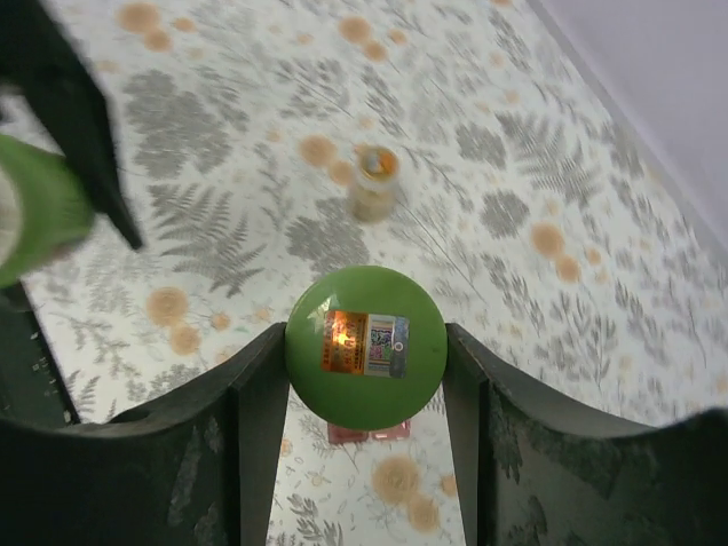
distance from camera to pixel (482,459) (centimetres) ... 9.1
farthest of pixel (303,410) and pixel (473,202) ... pixel (473,202)
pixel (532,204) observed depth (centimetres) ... 53.3
